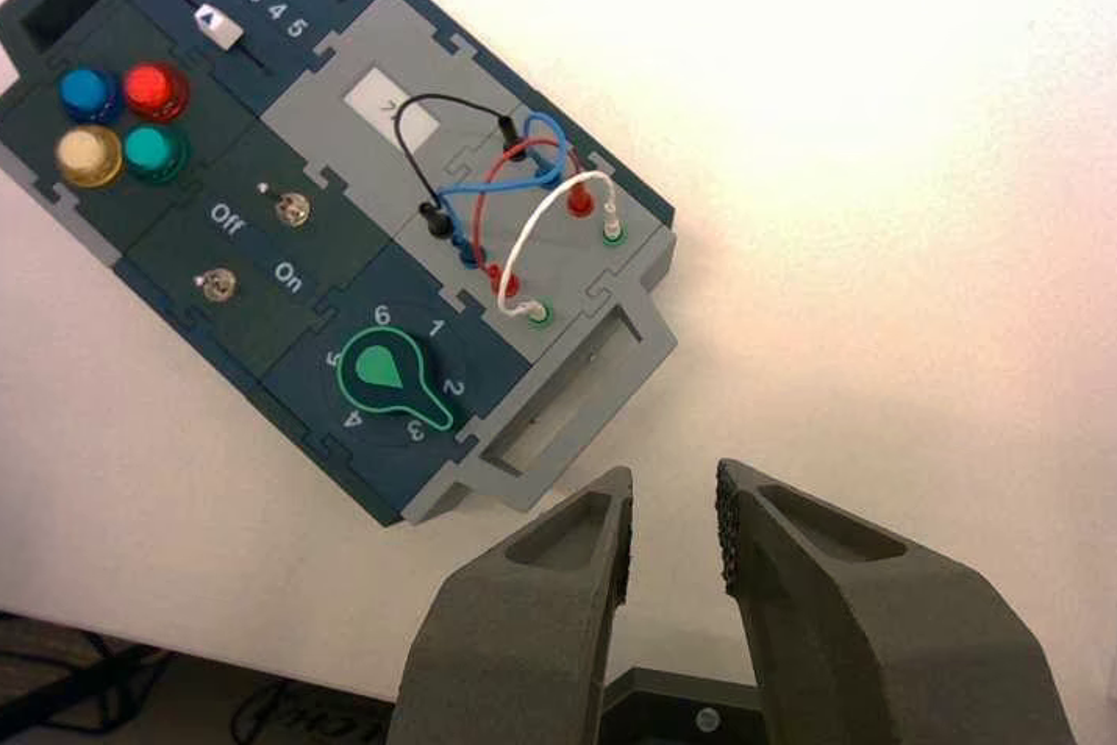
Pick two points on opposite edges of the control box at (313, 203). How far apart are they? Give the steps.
True size ≈ 21.7 cm
Edges: (187, 340), (470, 36)
Size in pixels = √((470 − 187)² + (340 − 36)²) = 415 px
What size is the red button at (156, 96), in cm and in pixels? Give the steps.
True size ≈ 2.9 cm
Edges: (156, 63), (156, 121)
Size in pixels = 121 − 63 = 58 px
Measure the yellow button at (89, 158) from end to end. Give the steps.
True size ≈ 3.1 cm
Edges: (89, 125), (89, 186)
Size in pixels = 186 − 125 = 61 px
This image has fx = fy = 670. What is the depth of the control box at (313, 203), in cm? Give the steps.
Depth = focal length × true size / size in pixels = 670 × 21.7 / 415 = 35.0 cm
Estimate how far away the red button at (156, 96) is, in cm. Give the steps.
Depth = focal length × true size / size in pixels = 670 × 2.9 / 58 = 33.5 cm
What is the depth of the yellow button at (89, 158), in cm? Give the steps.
Depth = focal length × true size / size in pixels = 670 × 3.1 / 61 = 34.0 cm
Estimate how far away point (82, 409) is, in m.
0.42
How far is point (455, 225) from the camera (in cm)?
31.7
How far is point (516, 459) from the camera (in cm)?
39.6
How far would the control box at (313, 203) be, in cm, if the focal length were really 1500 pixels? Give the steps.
Depth = focal length × true size / size in pixels = 1500 × 21.7 / 415 = 78.4 cm
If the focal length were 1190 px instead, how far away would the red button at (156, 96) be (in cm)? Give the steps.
Depth = focal length × true size / size in pixels = 1190 × 2.9 / 58 = 59.5 cm
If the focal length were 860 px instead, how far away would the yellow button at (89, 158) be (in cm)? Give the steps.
Depth = focal length × true size / size in pixels = 860 × 3.1 / 61 = 43.7 cm
